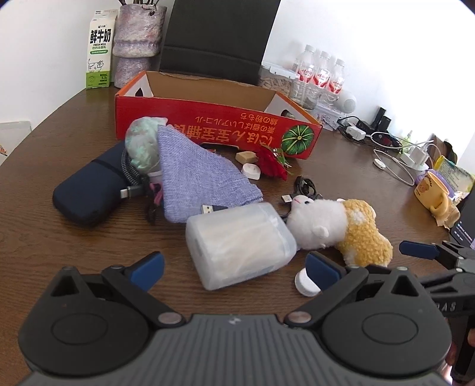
I'd like the real length of the red flower @ x=267, y=162, please. Answer in a sentence.
=> At its longest, the red flower @ x=267, y=162 measures roughly 4.7 centimeters.
The plush @ x=345, y=225 from the red cardboard box @ x=220, y=111, distance? Answer in a sentence.
=> In the real scene, the plush @ x=345, y=225 and the red cardboard box @ x=220, y=111 are separated by 22.0 centimeters, point to point.
